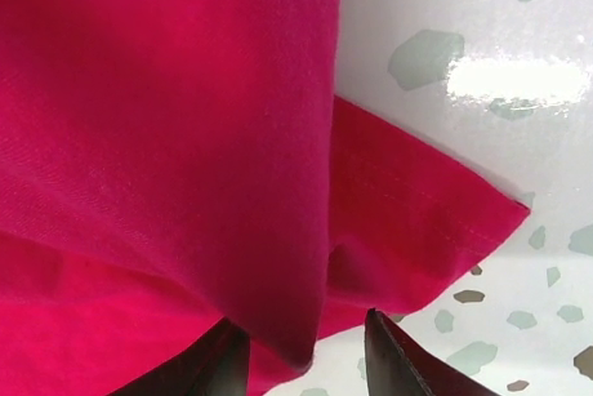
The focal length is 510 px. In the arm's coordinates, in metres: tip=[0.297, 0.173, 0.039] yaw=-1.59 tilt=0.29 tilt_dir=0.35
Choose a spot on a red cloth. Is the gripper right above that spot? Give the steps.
Red cloth: pixel (124, 170)
Going straight down, the gripper lands at: (305, 323)
Gap right in the image ≈ -0.032 m
Gap up in the image ≈ 0.058 m
Image right, in the arm's axes = (cos(yaw), sin(yaw)) = (cos(-1.59), sin(-1.59)) = (-0.019, -1.000)
Image up, in the arm's axes = (-sin(yaw), cos(yaw)) = (1.000, -0.019)
Move = gap right × image right + gap up × image up = -0.032 × (-0.019, -1.000) + 0.058 × (1.000, -0.019) = (0.059, 0.031) m
Target = tip + move = (0.297, 0.173) + (0.059, 0.031) = (0.356, 0.204) m
Distance to move = √(0.059² + 0.031²) = 0.067 m
Lined up (within 0.02 m)? 0.067 ≥ 0.02, so no
